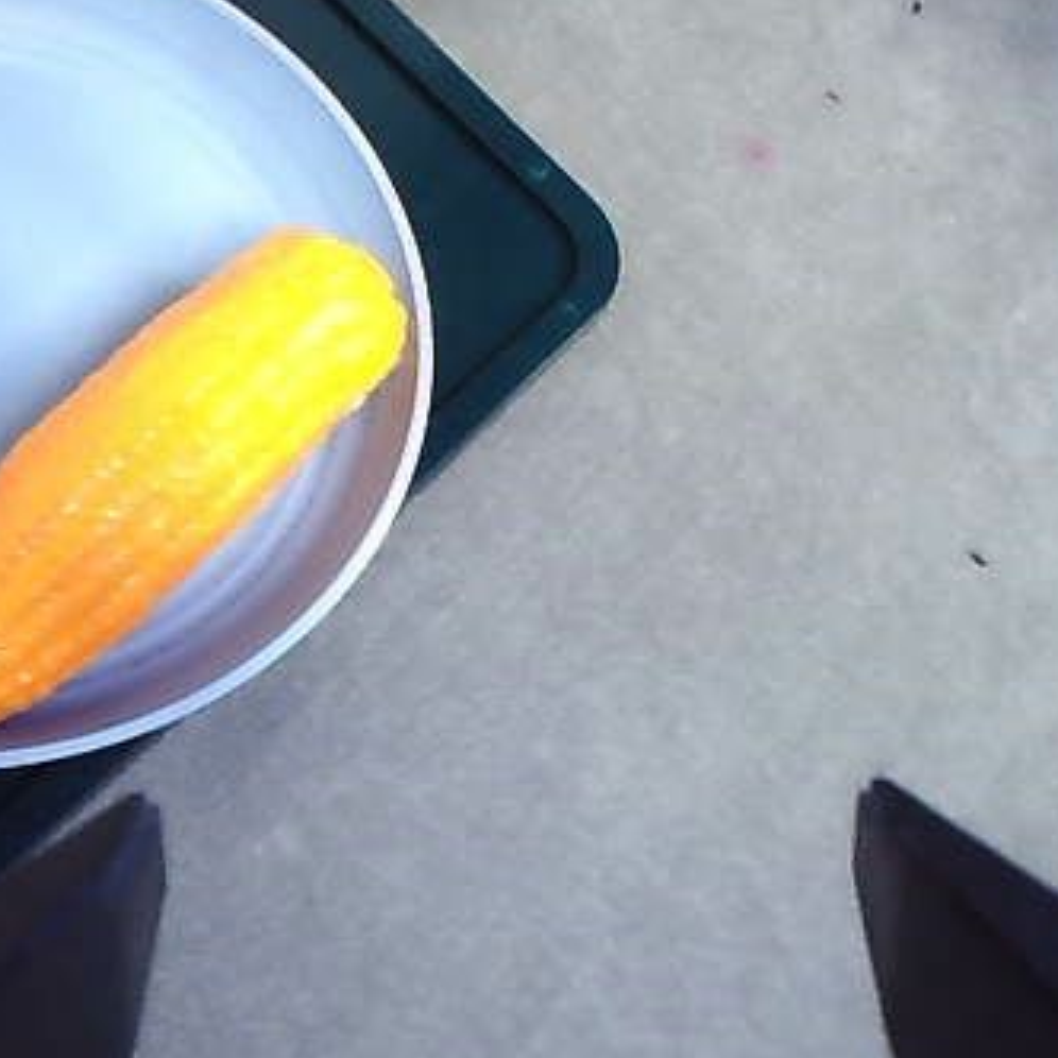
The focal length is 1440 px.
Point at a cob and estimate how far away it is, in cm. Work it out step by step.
Location: (148, 482)
Edges: (54, 405), (203, 562)
Size in pixels = √((203 - 54)² + (562 - 405)²) = 216 px
Real size ≈ 4.5 cm
Depth = focal length × real size / size in pixels = 1440 × 4.5 / 216 = 30.0 cm
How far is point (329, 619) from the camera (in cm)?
34.4
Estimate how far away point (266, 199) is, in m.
0.359
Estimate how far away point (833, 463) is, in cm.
40.1
